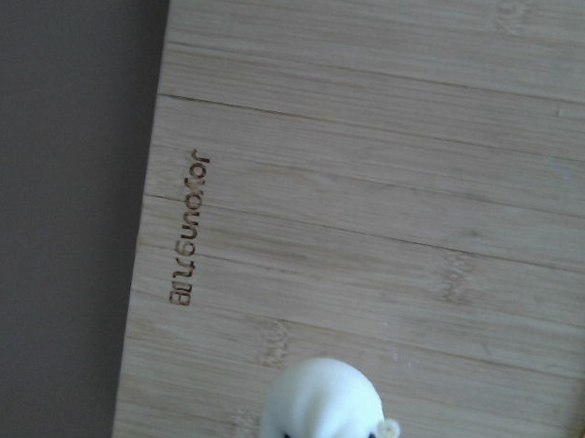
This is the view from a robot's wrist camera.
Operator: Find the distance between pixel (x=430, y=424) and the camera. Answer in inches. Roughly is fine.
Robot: It's about 7 inches away.
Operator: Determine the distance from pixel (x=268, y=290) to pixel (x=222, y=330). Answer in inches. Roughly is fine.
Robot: That's roughly 1 inch.
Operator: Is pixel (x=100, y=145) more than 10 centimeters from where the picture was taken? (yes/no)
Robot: yes
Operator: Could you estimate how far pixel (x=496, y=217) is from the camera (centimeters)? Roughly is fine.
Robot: The depth is 18 centimeters.
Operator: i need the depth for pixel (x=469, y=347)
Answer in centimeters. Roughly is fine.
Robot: Roughly 19 centimeters.
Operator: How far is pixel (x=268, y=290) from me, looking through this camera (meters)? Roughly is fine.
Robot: I'd say 0.19 meters.
